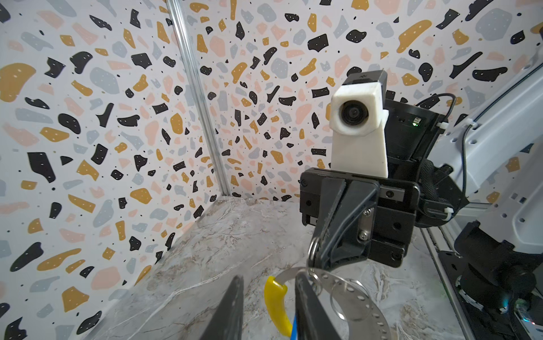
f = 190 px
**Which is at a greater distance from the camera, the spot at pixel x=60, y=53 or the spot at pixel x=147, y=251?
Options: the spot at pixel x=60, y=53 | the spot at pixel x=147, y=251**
the spot at pixel x=147, y=251

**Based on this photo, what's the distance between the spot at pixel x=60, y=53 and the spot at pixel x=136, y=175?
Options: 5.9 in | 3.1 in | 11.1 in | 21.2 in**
11.1 in

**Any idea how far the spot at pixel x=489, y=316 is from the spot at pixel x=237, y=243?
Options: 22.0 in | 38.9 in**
22.0 in

